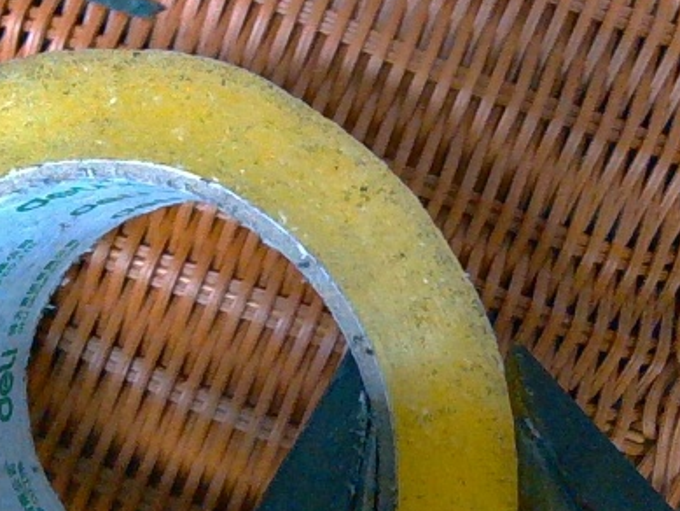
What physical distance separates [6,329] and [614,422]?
12.2 cm

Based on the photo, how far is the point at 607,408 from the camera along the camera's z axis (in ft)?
0.480

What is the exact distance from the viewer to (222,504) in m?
0.150

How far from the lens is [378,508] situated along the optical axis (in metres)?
0.086

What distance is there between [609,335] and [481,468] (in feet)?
0.250

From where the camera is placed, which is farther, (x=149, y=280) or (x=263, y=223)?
(x=149, y=280)

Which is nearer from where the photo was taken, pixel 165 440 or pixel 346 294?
pixel 346 294

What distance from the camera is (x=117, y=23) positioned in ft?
0.468

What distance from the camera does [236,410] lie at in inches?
5.85

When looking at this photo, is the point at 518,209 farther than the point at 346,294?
Yes

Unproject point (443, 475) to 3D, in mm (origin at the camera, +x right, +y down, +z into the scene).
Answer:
(12, 26, 83)

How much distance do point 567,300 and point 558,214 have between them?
1.8cm

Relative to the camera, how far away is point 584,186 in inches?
5.70

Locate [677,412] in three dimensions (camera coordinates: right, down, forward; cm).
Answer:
(6.8, 3.2, 14.1)

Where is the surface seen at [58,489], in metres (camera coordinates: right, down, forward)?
(-0.058, 0.048, 0.147)

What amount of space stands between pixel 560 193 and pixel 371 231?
75mm

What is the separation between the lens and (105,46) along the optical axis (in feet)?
0.470

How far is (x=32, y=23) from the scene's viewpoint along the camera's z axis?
142mm

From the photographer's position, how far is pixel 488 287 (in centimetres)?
14.5

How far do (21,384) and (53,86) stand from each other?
0.078 meters

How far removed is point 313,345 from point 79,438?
0.170 ft
